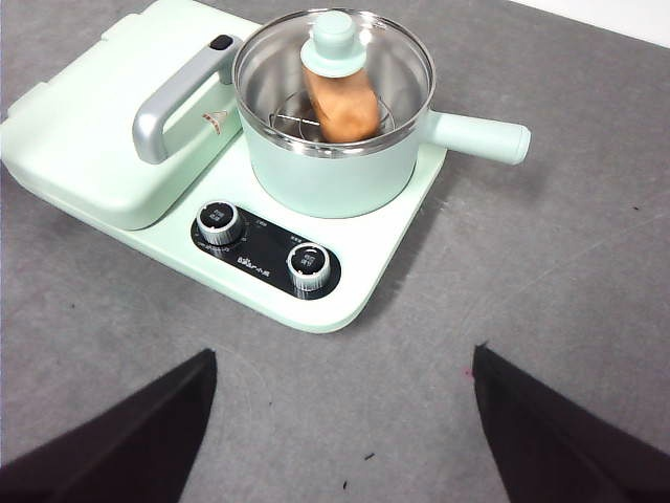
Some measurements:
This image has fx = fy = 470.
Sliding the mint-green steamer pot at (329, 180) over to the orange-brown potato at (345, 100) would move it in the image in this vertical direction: up.
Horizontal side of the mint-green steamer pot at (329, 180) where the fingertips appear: right
